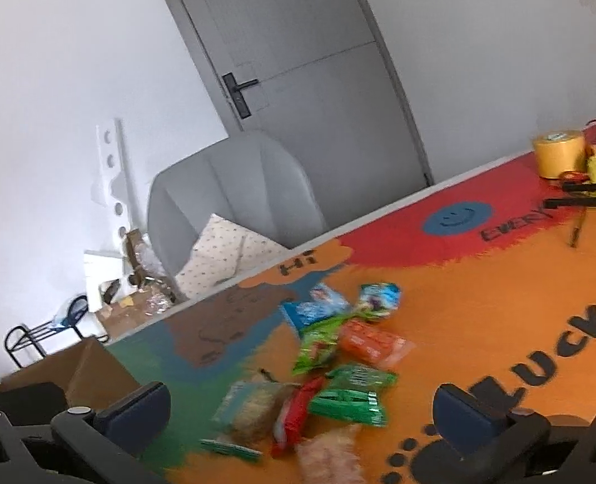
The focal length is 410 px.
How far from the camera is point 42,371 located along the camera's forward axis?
35.2 cm

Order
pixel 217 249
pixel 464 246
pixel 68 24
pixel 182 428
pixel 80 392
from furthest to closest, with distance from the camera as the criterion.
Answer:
pixel 68 24 → pixel 217 249 → pixel 464 246 → pixel 182 428 → pixel 80 392

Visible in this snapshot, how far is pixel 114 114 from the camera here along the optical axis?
178.8cm

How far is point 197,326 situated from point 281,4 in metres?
1.747

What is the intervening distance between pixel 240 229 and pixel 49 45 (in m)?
1.521

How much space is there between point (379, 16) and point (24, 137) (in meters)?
1.827

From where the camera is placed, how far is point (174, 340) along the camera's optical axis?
50.8cm

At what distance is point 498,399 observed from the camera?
23.7cm

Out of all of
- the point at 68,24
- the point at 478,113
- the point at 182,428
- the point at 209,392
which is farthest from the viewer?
the point at 68,24

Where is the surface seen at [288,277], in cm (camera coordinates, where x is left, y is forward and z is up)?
(1.2, 53.9, -4.6)

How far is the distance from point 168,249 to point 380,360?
89.6 centimetres

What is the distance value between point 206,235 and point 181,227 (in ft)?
0.264

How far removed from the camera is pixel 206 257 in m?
1.096

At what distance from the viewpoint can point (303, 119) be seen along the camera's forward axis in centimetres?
193.2

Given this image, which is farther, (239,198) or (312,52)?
(312,52)

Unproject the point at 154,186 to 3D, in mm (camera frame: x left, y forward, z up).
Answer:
(414, 1151, 167)

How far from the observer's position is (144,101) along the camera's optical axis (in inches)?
70.76

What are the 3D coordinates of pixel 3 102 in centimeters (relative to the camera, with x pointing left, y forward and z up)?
(149.3, 165.2, 76.3)

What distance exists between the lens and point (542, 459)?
7.0cm

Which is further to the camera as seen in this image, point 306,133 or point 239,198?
point 306,133

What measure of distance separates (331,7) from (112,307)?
5.716ft

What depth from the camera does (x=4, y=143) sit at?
5.620 ft
